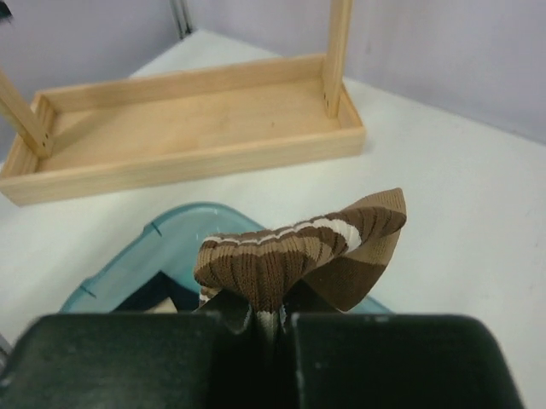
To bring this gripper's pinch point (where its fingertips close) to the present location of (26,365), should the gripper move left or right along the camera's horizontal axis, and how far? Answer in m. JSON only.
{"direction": "left", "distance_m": 0.021}

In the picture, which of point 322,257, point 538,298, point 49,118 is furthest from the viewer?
point 49,118

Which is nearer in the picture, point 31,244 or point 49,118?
point 31,244

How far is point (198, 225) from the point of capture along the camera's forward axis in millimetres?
423

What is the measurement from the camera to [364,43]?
643 millimetres

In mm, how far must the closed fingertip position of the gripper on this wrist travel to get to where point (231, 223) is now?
261

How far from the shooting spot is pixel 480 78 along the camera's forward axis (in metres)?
0.568

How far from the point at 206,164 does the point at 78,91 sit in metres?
0.321

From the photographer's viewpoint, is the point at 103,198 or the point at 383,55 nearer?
the point at 103,198

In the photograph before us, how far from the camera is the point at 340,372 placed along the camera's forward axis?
30 millimetres

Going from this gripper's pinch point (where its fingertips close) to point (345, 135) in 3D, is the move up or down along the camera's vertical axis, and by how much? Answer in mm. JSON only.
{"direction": "up", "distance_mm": 129}

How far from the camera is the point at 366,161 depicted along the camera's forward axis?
554 millimetres

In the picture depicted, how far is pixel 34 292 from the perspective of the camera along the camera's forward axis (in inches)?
17.51

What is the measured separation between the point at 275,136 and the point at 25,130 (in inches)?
16.09

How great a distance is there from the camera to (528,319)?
0.395 meters

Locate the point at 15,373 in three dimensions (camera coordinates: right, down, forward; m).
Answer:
(-0.024, 0.016, 0.031)

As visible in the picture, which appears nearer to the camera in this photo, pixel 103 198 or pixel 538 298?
pixel 538 298

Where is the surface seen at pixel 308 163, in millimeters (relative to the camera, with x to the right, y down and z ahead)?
(61, -70, 557)

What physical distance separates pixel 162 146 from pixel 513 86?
1.980 ft

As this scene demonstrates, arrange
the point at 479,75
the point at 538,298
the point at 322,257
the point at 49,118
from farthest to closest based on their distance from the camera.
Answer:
the point at 49,118
the point at 479,75
the point at 538,298
the point at 322,257

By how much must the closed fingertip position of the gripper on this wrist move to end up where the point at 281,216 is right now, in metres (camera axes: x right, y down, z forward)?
(0.017, -0.003, 0.349)

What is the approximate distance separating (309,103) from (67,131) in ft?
1.509

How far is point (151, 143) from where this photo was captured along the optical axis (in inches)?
23.35

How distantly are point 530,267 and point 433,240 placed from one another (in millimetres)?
122

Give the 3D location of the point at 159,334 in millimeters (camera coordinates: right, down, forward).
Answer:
(-11, 13, 33)

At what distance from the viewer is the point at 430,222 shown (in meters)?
0.480

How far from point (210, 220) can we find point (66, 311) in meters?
0.180
